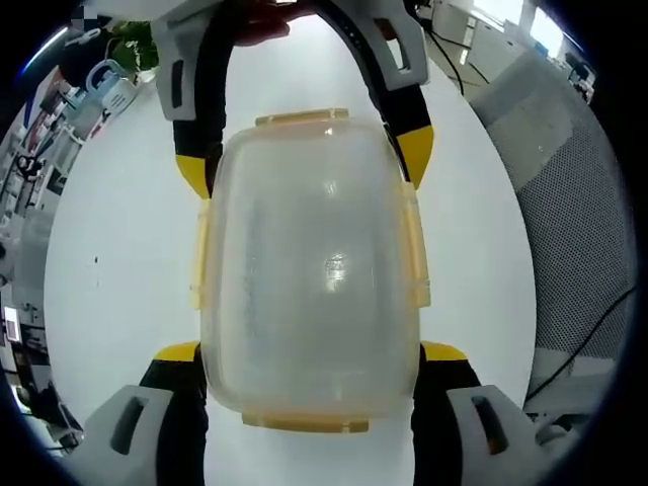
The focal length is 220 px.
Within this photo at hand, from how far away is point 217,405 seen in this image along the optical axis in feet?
0.464

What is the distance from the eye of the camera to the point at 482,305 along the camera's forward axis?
143mm

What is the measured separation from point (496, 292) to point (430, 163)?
140 mm

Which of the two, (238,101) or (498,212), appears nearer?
(498,212)

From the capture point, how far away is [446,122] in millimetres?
197

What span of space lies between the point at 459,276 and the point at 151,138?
1.576 ft

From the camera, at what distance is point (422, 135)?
8.8 cm

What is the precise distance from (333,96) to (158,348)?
1.170ft

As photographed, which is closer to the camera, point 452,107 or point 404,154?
point 404,154

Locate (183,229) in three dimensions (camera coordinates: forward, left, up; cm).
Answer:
(19.2, 14.2, 1.7)

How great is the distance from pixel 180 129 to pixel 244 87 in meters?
0.249

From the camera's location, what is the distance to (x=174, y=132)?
86 millimetres

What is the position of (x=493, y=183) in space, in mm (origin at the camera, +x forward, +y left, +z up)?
(171, -191, 68)

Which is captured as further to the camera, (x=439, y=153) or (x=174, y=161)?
(x=174, y=161)

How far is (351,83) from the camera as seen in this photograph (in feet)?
0.745

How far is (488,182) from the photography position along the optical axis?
0.171 metres

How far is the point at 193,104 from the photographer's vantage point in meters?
0.076
